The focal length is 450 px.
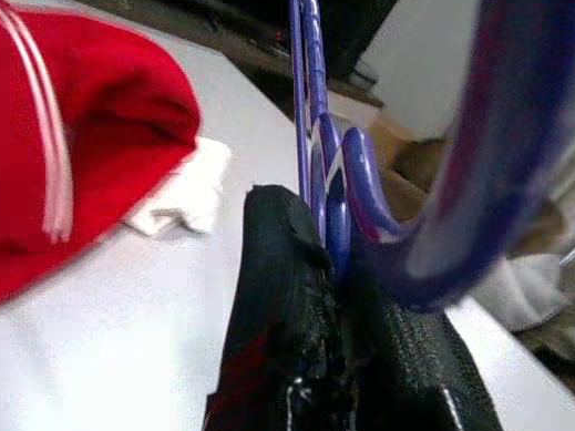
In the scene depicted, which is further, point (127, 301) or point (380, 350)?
point (127, 301)

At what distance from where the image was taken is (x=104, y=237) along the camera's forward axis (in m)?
0.301

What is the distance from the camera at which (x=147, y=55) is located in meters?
0.292

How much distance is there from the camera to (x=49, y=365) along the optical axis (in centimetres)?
21.9

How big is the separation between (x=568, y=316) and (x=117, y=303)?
1.113 meters

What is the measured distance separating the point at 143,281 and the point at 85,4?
52.9cm

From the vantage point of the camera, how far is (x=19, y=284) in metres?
0.241

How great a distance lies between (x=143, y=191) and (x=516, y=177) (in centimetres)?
30.4

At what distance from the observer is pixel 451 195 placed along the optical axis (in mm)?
55

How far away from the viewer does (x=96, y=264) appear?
0.920 feet

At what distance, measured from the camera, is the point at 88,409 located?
214mm

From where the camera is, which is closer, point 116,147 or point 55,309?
point 55,309

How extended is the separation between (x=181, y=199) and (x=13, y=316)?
0.142 meters

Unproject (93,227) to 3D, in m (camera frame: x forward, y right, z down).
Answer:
(0.291, -0.125, 0.008)

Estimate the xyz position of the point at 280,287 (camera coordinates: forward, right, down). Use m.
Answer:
(0.066, -0.001, 0.010)

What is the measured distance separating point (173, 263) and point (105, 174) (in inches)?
3.03

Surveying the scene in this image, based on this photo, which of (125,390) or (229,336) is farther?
(125,390)

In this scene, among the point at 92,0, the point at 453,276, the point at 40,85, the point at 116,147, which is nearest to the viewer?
the point at 453,276

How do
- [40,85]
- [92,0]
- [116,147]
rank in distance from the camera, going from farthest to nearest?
[92,0], [116,147], [40,85]

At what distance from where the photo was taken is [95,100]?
27.0 cm

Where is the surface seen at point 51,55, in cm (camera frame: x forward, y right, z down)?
(24.0, -12.7, -8.6)

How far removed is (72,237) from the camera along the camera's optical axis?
0.278 meters
